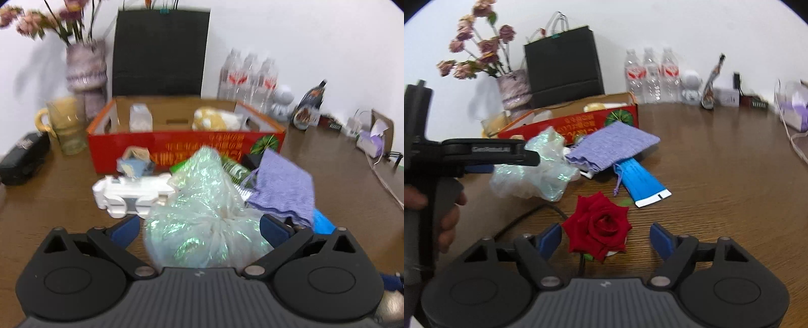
1. distance from camera to the red box at (187, 141)? A rough figure will do. Use a full sentence.
In camera coordinates, the red box at (187, 141) has a depth of 0.27 m.
2. distance from camera to the brown table at (50, 202)? A rough figure will do. Use a full sentence.
In camera coordinates, the brown table at (50, 202) has a depth of 0.20 m.
3. distance from camera to the spot at (352, 228)? A rough figure will do. Use a full sentence.
In camera coordinates, the spot at (352, 228) has a depth of 0.22 m.
